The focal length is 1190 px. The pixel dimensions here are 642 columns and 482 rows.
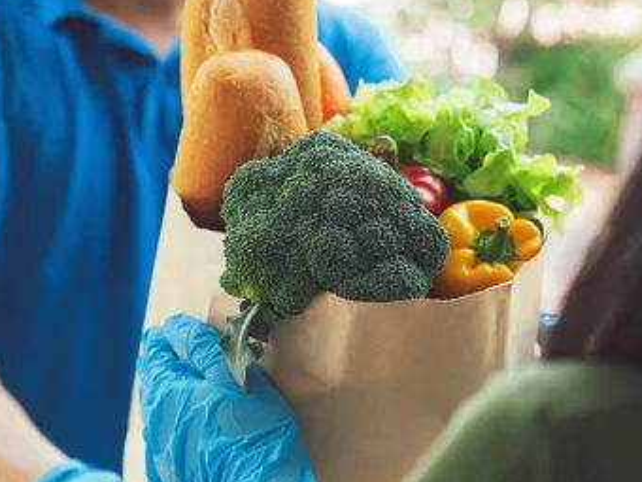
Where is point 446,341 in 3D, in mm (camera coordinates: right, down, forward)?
(89, 71, 852)

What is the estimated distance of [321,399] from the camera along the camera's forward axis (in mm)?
875

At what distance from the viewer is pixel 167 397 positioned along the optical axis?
914 millimetres

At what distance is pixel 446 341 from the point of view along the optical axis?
0.85m

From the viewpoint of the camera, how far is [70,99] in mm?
1251

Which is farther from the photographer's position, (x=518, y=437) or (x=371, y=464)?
(x=371, y=464)

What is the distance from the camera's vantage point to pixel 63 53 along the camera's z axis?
1259 mm

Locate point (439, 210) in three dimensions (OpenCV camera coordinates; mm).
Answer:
(94, -24, 957)

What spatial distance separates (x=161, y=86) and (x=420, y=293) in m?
0.54

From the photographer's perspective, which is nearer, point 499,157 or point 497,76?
point 499,157

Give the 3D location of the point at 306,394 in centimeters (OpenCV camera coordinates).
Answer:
(-1, 11, 88)

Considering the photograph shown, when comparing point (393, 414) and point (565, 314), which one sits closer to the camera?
point (565, 314)

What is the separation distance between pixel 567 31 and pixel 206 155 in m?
4.47

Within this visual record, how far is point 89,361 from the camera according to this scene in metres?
1.27

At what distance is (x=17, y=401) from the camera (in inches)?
50.6

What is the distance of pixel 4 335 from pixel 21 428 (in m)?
0.15

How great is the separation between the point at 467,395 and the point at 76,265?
1.74ft

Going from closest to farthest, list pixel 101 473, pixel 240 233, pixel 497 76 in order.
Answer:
pixel 240 233 < pixel 101 473 < pixel 497 76

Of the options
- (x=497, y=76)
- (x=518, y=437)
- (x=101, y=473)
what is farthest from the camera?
(x=497, y=76)

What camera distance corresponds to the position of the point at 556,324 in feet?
1.87

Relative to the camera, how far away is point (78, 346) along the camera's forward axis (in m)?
1.26

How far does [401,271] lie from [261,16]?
10.6 inches

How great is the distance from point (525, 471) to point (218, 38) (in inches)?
21.9
